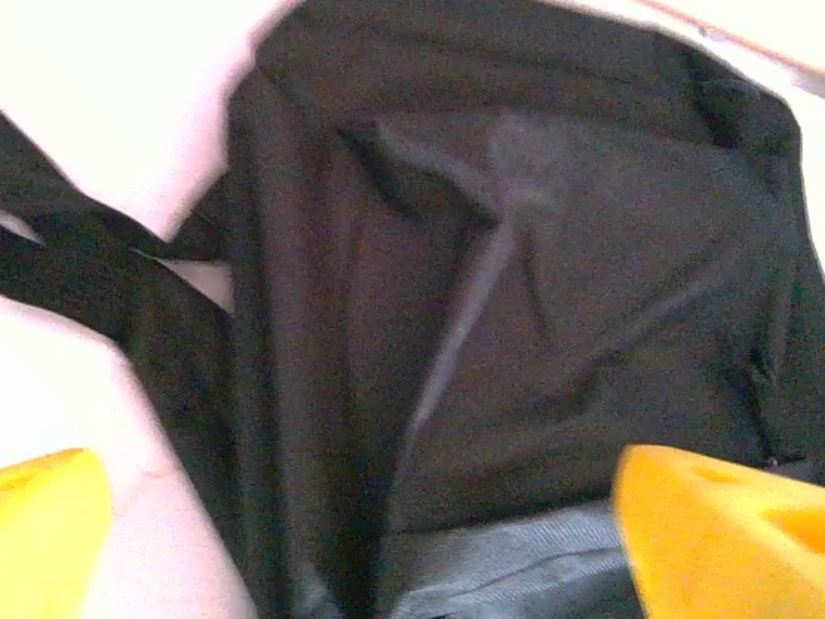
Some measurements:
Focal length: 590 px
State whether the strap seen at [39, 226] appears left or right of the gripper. Left
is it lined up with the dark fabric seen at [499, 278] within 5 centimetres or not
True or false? False
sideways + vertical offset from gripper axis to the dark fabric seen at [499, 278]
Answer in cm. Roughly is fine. Right: 5 centimetres, down: 3 centimetres
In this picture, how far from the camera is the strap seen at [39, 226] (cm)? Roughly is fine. 21 centimetres
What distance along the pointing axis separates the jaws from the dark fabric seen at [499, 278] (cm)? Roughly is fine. 13 centimetres
